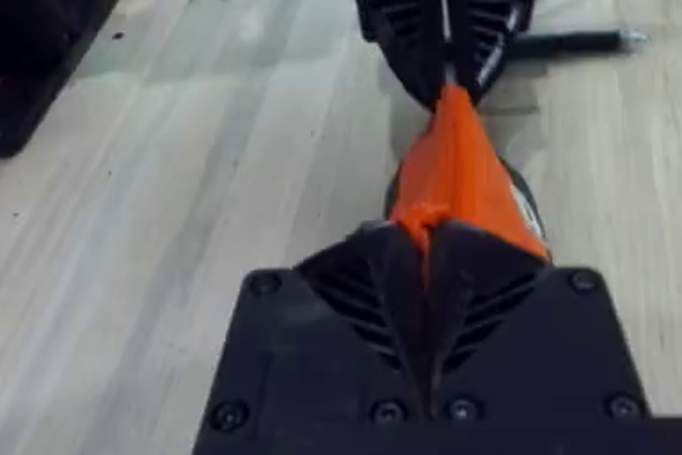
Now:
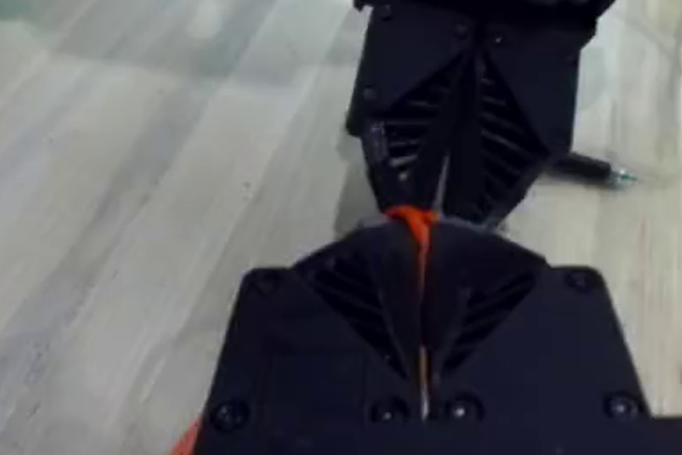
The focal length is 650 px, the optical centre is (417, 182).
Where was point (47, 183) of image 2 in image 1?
[161, 173]
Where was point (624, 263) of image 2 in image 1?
[653, 107]
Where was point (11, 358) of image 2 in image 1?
[165, 294]
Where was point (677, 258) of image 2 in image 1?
out of view
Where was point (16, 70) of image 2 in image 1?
[119, 104]
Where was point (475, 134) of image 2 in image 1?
[461, 1]
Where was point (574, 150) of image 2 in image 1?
[586, 33]
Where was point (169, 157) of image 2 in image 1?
[247, 130]
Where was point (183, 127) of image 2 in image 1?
[253, 107]
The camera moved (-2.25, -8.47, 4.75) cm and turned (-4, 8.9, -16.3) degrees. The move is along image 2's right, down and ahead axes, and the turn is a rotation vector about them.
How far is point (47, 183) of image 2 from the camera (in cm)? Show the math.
In image 1: (161, 173)
Lens distortion: small
Without the rotation = (161, 173) rotated by (4, -8.9, 16.3) degrees = (56, 33)
Shift in y = 33 − 183 = -150 px
Pixels from centre = 33 − 182 = -149 px
Depth = (focal length × move down − pixels from centre × move ahead) ÷ shift = (650 × (-8.47) − (-149) × 4.75) ÷ (-150) = (-5505.5 − (-707.75)) ÷ (-150) = -4797.75 ÷ (-150) = 32.0 cm
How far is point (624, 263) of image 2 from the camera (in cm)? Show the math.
In image 1: (653, 107)
Lens distortion: small
Without the rotation = (653, 107) rotated by (4, -8.9, 16.3) degrees = (564, 119)
Shift in y = 119 − 263 = -144 px
Pixels from centre = 119 − 182 = -63 px
Depth = (focal length × move down − pixels from centre × move ahead) ÷ shift = (650 × (-8.47) − (-63) × 4.75) ÷ (-144) = (-5505.5 − (-299.25)) ÷ (-144) = -5206.25 ÷ (-144) = 36.2 cm
